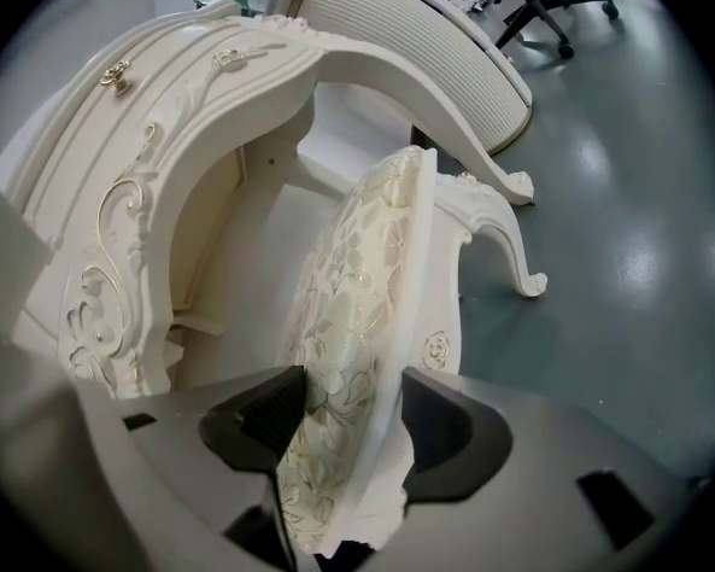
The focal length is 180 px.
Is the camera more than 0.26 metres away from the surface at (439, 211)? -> no
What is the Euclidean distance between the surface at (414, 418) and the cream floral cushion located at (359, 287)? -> Somewhere around 0.069 metres.
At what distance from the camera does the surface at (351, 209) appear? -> 0.114 metres from the camera.
